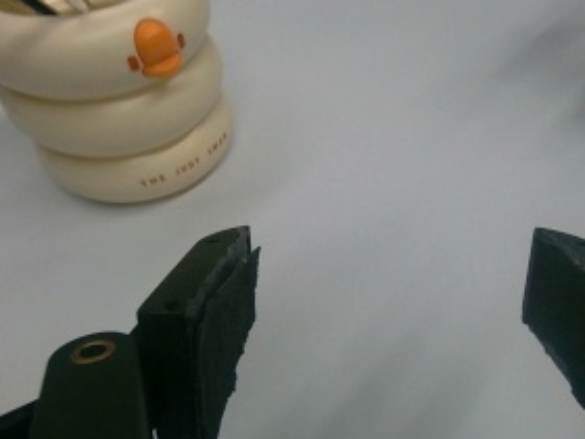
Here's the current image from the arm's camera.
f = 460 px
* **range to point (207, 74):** 22.6 cm
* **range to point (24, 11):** 20.2 cm
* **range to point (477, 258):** 22.1 cm
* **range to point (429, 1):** 38.4 cm
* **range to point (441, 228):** 23.4 cm
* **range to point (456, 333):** 19.8 cm
